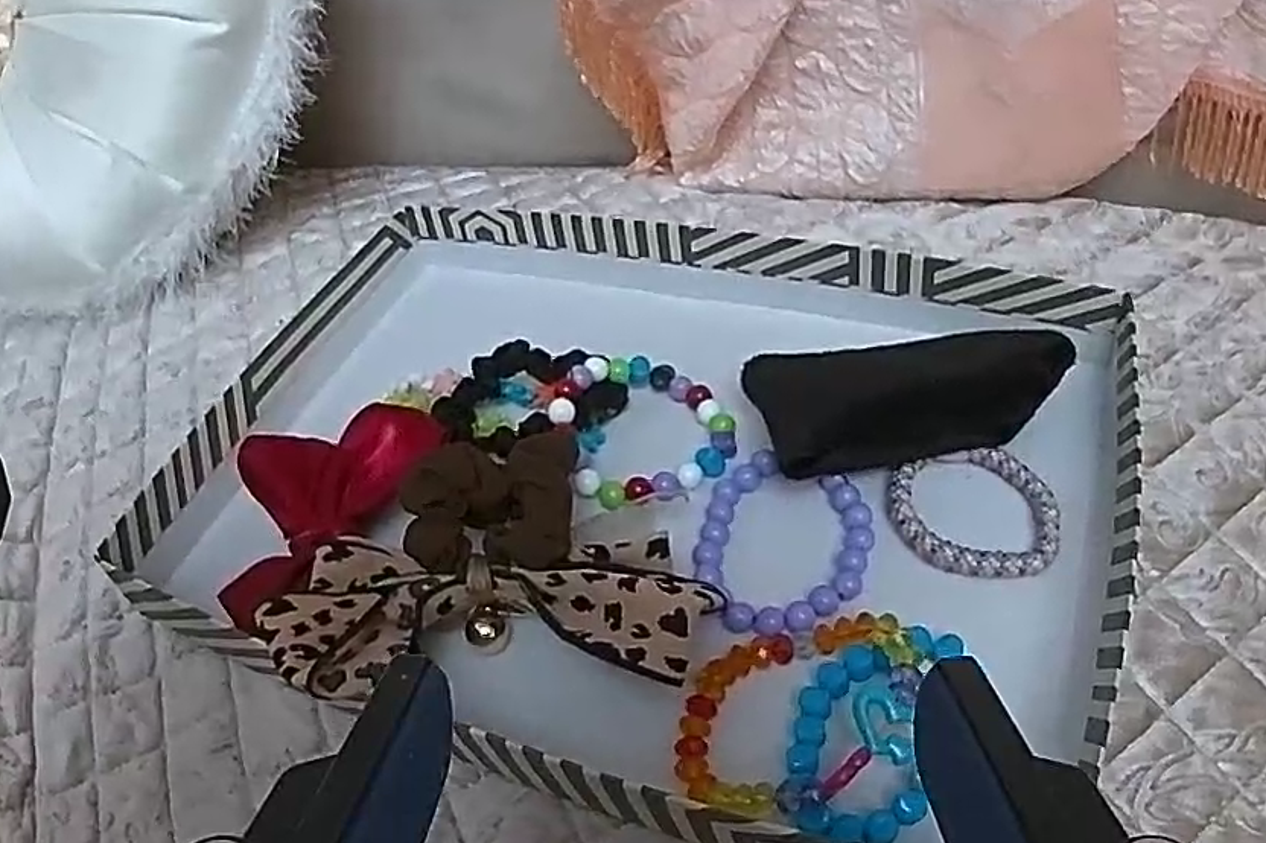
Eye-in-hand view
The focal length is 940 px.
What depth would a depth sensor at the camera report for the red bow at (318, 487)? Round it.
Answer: 32 cm.
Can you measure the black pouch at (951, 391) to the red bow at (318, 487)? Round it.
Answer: 22 cm.
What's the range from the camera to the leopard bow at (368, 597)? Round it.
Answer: 28 cm.
